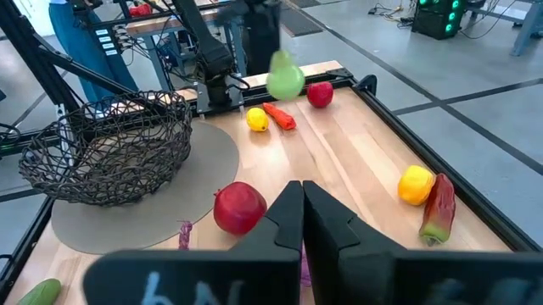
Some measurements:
At what distance from the camera does pixel 422,99 appear? [cm] -> 230.1 centimeters
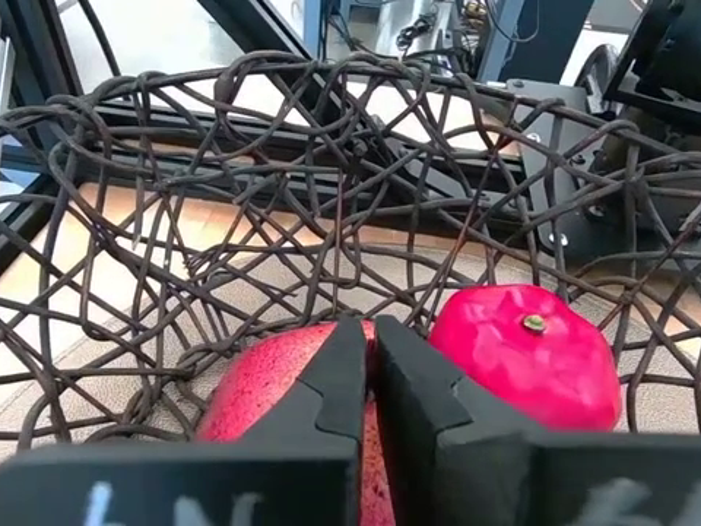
At what distance from the camera does pixel 230,294 appear? [cm] -> 24.0 centimeters
